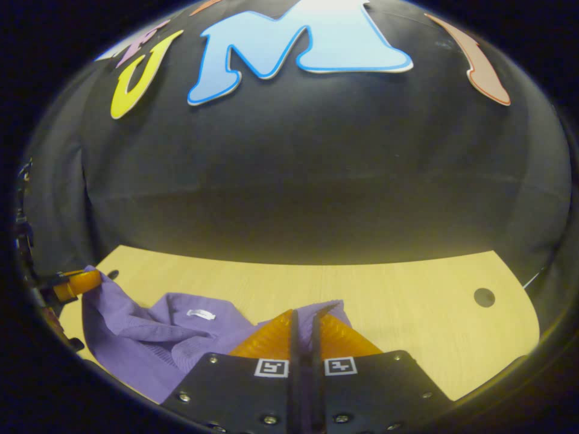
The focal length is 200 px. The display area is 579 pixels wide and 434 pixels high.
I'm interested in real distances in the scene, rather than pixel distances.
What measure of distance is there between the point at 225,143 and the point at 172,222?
240 millimetres

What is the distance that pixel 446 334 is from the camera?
147 millimetres

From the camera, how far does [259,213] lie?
313mm

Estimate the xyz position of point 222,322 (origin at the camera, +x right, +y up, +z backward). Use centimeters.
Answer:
(-10.2, -17.5, -23.6)

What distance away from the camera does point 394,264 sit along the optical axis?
302 mm

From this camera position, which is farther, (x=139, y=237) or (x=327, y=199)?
(x=139, y=237)

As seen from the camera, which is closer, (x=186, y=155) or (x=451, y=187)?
(x=451, y=187)

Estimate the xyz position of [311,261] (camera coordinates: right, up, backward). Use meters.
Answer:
(0.039, -0.091, -0.341)

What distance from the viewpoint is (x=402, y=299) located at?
230 mm

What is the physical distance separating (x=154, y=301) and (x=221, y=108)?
40.0 cm

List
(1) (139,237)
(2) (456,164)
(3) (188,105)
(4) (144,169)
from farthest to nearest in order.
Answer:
(1) (139,237)
(4) (144,169)
(3) (188,105)
(2) (456,164)

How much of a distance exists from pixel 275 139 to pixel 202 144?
0.130 meters

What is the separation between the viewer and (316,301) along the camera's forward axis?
0.860 ft

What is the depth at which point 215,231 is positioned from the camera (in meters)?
0.355

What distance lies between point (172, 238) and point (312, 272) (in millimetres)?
335

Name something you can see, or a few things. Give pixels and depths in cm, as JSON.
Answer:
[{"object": "neck label", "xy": [201, 314], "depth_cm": 24.7}]

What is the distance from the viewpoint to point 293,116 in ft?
0.745

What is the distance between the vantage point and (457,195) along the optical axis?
0.223 m
